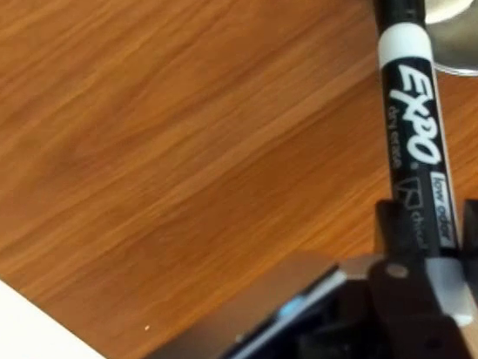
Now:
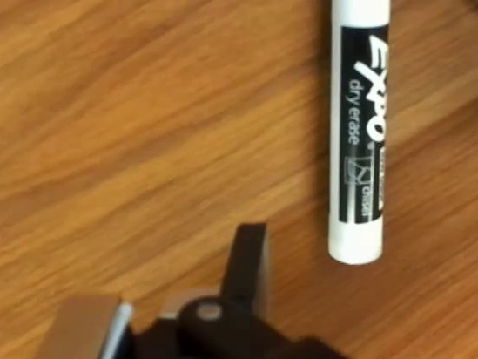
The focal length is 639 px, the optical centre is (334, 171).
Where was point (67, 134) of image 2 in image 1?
[140, 109]
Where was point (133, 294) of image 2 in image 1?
[186, 194]
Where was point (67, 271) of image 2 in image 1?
[148, 183]
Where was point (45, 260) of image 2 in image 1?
[136, 177]
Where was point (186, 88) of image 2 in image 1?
[202, 77]
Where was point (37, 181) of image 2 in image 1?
[127, 135]
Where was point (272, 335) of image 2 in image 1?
on the gripper
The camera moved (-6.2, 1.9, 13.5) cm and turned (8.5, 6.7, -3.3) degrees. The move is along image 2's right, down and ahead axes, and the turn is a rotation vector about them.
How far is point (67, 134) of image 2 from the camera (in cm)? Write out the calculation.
Match in image 1: (140, 109)
Lens distortion: small
Without the rotation = (140, 109) rotated by (-8.5, -6.7, 3.3) degrees = (57, 190)
Disparity in y = 190 − 134 = 56 px
Pixels from centre = 190 − 171 = 19 px
Depth = (focal length × move down − pixels from centre × move ahead) / disparity = (639 × 1.9 − 19 × 13.5) / 56 = (1214.1 − 256.5) / 56 = 957.6 / 56 = 17.1 cm
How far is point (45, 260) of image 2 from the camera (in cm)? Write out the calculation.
Match in image 1: (136, 177)
Lens distortion: small
Without the rotation = (136, 177) rotated by (-8.5, -6.7, 3.3) degrees = (45, 261)
Disparity in y = 261 − 260 = 1 px, too small to triangulate
Depth ≈ 19.2 cm
